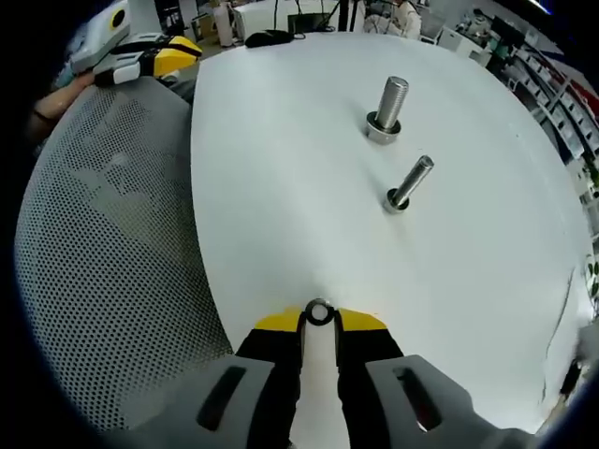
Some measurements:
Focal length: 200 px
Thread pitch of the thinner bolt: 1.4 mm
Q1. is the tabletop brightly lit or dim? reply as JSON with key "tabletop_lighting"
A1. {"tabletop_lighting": "bright"}

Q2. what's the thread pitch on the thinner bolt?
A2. 1.4 mm

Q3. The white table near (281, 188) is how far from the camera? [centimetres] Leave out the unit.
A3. 15.8

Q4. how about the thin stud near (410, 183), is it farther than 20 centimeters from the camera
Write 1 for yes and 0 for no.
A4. 0

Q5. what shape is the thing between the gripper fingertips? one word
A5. ring

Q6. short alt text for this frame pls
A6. Gripper over white table with two upright bolts

